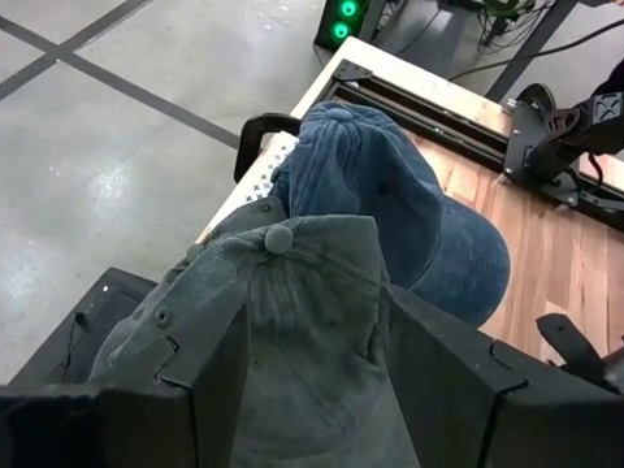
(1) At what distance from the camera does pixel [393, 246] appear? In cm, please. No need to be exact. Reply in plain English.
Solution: It's roughly 32 centimetres from the lens.
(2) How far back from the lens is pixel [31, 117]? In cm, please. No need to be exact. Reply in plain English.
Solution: Approximately 156 centimetres.
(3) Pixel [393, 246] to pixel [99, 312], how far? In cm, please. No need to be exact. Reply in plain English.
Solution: I get 67 centimetres.
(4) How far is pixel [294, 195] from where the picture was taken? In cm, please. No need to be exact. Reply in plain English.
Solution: Roughly 26 centimetres from the viewpoint.
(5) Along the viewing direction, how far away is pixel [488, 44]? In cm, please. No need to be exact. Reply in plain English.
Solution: Depth: 257 centimetres.
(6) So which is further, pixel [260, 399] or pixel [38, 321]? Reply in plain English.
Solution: It would be pixel [38, 321].
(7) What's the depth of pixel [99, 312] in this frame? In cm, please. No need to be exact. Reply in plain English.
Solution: Approximately 78 centimetres.
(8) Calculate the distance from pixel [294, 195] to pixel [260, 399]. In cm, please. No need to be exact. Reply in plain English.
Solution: It's about 12 centimetres.
